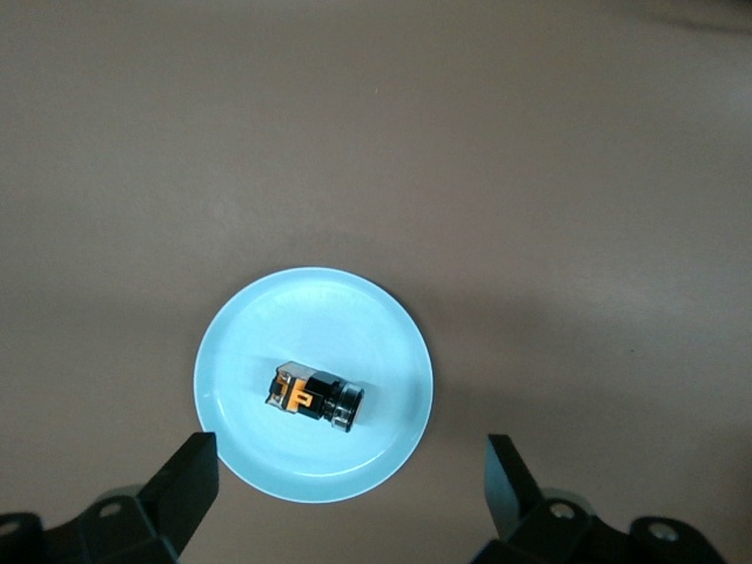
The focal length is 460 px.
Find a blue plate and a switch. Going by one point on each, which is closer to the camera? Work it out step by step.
Blue plate: pixel (235, 353), depth ≈ 36.7 cm
Switch: pixel (316, 397), depth ≈ 33.3 cm
Compare the depths: 33.3 < 36.7
Answer: switch
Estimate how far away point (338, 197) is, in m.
0.367
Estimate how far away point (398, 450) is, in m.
0.360
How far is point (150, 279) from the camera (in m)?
0.371
